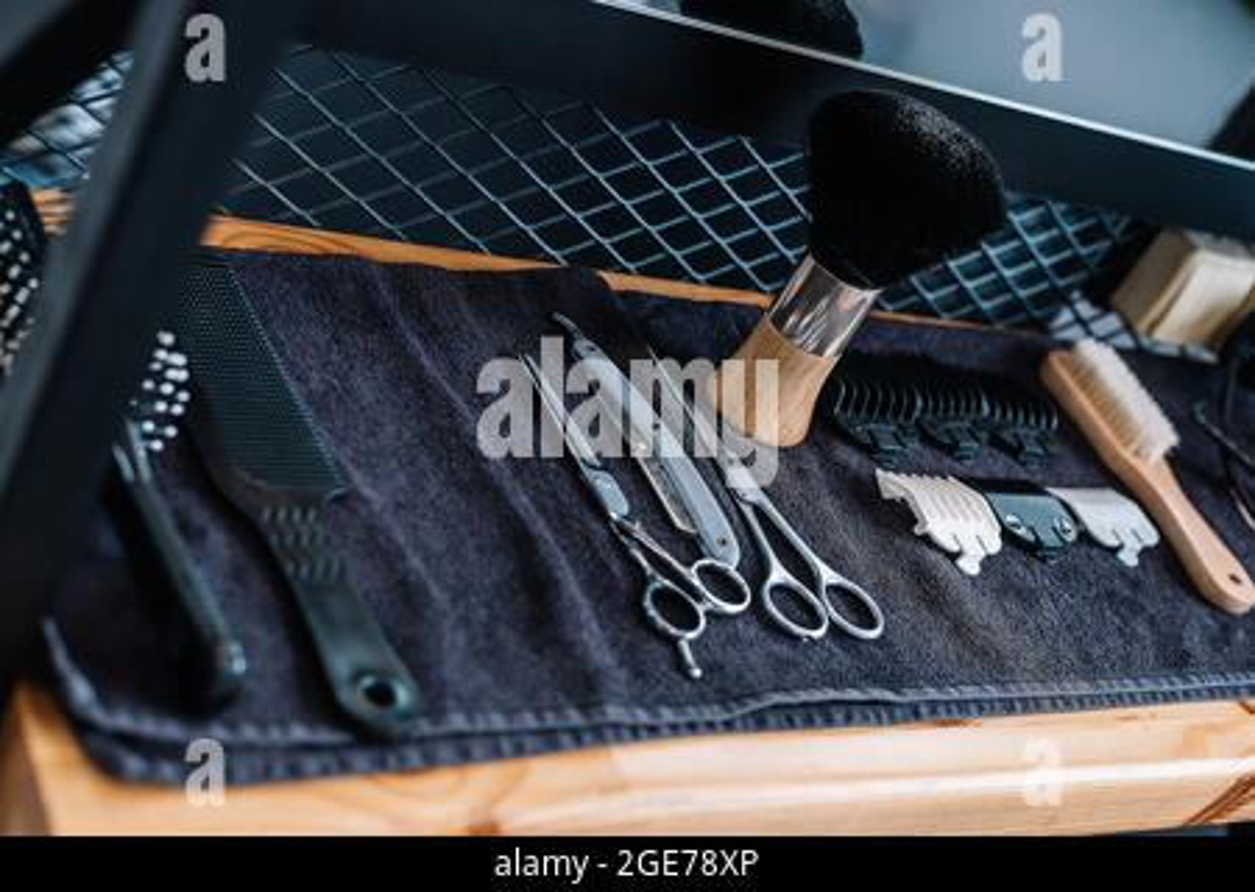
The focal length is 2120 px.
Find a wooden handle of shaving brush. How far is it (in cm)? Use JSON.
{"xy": [771, 388], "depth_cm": 83.4}
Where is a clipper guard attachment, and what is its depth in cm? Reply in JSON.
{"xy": [946, 517], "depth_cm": 84.2}
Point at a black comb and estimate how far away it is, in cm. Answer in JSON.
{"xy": [285, 489], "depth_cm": 68.8}
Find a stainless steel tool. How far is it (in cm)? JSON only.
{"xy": [648, 550], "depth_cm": 75.6}
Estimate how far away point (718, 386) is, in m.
0.85
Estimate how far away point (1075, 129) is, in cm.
92.8
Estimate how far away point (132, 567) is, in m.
0.64
